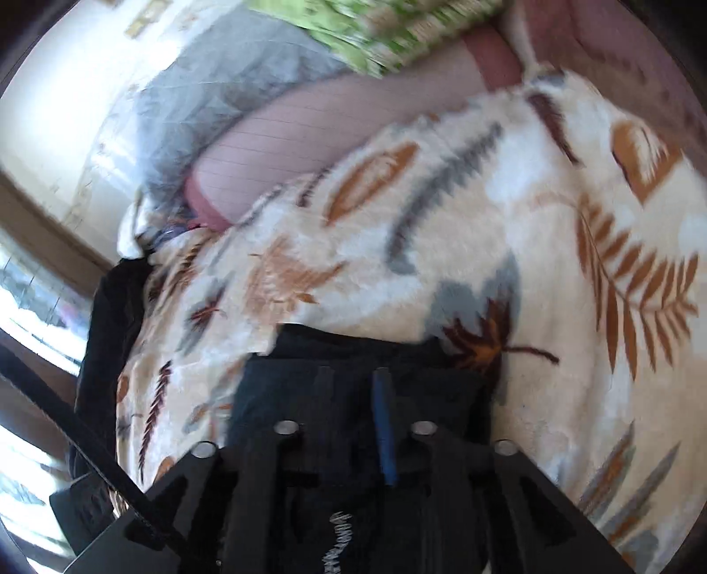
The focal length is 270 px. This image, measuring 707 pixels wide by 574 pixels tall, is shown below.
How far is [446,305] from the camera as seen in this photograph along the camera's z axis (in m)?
0.19

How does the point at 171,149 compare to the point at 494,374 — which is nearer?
the point at 494,374

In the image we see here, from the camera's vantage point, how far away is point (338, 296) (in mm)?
257

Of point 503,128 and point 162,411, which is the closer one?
point 503,128

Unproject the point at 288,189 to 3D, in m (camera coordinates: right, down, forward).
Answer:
(-0.113, -0.211, 0.462)

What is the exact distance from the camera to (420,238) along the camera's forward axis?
23.8 cm

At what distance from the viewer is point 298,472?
6.4 centimetres

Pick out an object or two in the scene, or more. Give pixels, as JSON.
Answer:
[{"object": "pants", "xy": [354, 367]}]

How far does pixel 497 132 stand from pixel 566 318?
24.9 cm

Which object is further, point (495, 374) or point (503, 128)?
point (503, 128)

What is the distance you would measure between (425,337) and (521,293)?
0.247 ft

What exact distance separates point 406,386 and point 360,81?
1.514 feet

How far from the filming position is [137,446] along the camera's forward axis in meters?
0.33

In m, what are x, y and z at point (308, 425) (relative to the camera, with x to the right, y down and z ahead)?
(-0.013, 0.040, 0.083)

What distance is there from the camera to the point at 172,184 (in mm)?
524

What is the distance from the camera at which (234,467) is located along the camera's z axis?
0.204 ft

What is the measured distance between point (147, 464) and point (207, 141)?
63.4 cm

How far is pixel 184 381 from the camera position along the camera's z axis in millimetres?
340
